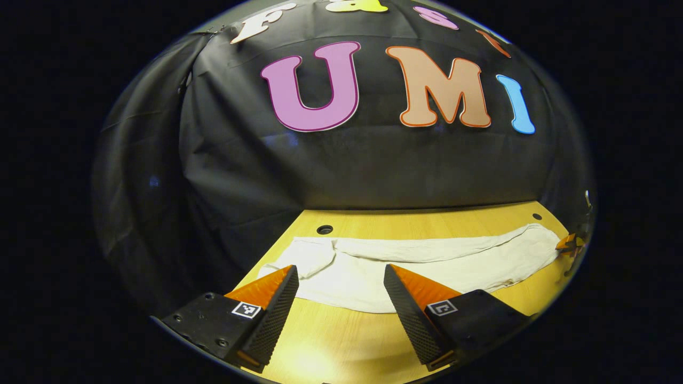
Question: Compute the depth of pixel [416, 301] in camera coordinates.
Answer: Approximately 7.4 cm.

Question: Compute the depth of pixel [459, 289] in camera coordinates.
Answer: Approximately 18.7 cm.

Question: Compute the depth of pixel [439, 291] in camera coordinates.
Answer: Approximately 7.9 cm.

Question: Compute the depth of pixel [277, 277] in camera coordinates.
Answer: Approximately 10.8 cm.

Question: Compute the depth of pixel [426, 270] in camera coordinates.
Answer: Approximately 25.0 cm.

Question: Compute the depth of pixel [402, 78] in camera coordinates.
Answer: Approximately 24.5 cm.

